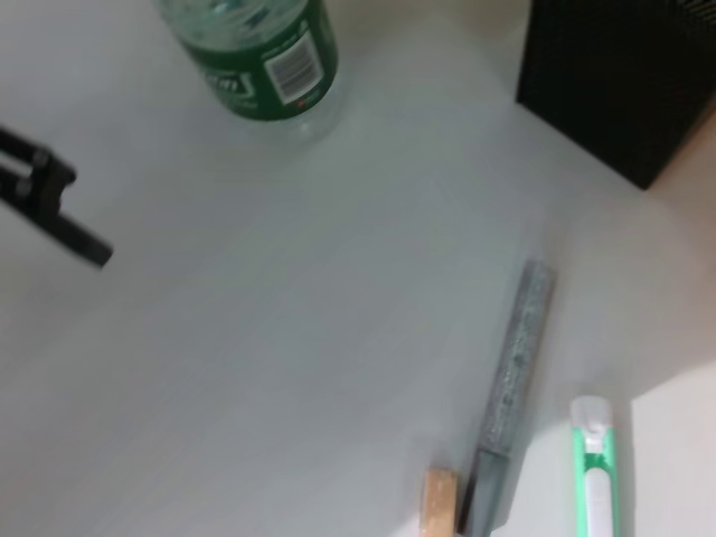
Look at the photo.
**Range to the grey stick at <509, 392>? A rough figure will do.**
0.27 m

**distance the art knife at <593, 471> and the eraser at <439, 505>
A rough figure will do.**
0.06 m

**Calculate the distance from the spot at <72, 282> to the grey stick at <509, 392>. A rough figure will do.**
0.20 m

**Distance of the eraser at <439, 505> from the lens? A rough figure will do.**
0.26 m

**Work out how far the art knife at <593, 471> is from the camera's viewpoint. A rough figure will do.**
0.25 m

